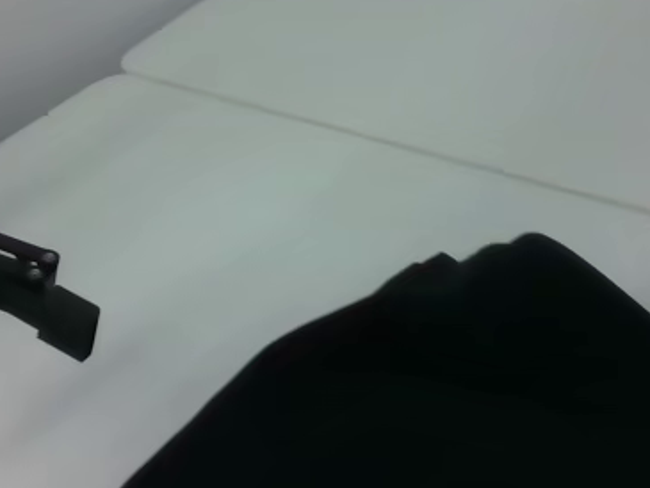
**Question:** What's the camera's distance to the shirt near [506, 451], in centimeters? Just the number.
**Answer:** 41

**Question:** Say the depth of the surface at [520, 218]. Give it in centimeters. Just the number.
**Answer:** 54

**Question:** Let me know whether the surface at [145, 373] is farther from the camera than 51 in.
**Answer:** no

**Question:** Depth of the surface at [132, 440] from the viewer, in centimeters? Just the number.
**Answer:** 50

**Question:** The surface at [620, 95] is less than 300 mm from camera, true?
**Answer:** no

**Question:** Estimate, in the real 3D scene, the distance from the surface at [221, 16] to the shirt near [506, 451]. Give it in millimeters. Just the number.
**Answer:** 554

